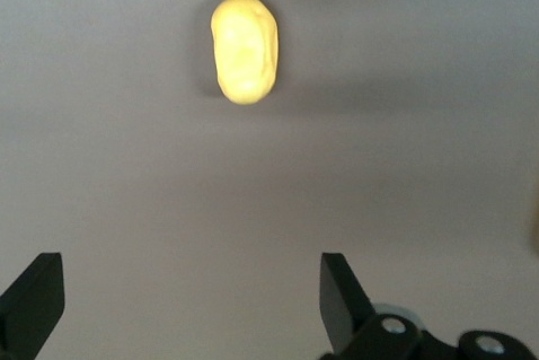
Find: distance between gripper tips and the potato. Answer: I estimate 21.4 cm.
